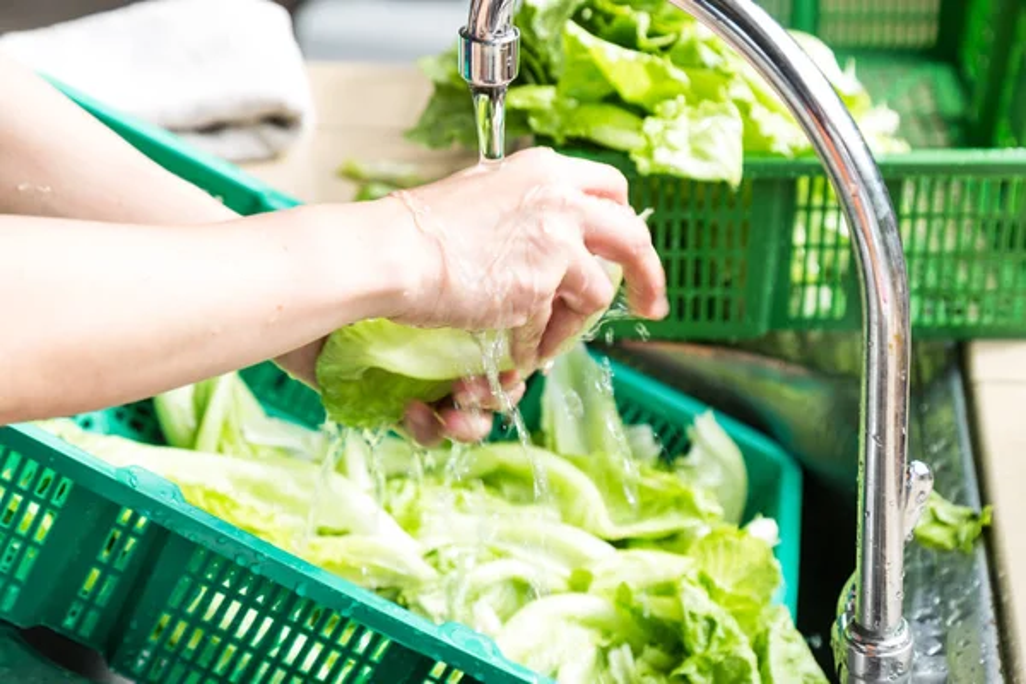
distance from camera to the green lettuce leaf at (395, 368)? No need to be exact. 111 cm
